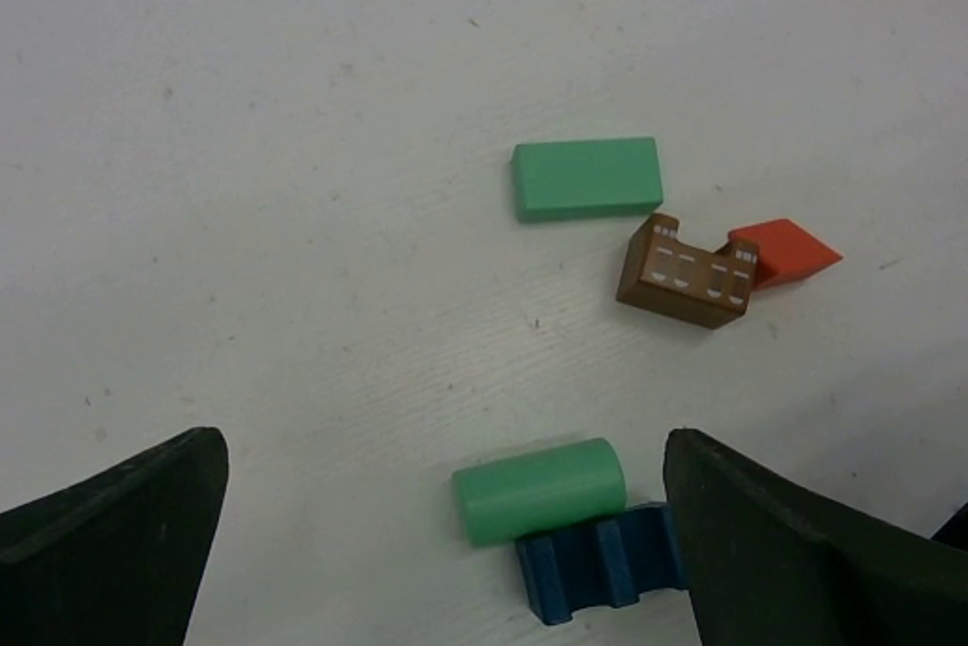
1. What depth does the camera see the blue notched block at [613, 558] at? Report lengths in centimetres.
About 25.7 centimetres
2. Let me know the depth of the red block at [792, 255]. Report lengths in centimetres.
About 29.4 centimetres
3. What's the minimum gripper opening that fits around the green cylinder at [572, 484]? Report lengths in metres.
About 0.027 metres
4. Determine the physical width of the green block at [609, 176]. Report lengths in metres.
About 0.031 metres
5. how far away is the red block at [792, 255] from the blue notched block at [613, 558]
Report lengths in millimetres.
About 142 millimetres
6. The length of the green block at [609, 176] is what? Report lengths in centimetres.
About 6.0 centimetres
